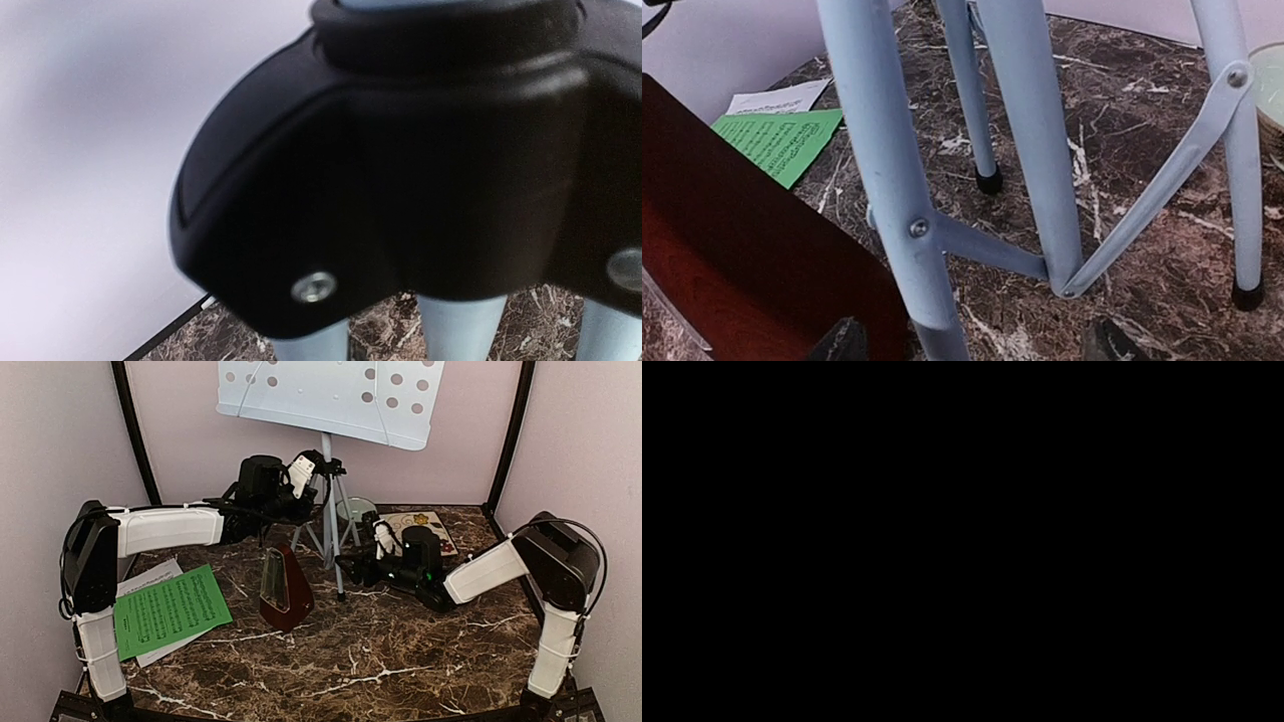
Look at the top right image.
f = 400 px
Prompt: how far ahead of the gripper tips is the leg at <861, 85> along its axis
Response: about 0.7 centimetres

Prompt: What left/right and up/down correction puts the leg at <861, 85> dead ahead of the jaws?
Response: 2.1 centimetres left; 6.4 centimetres up

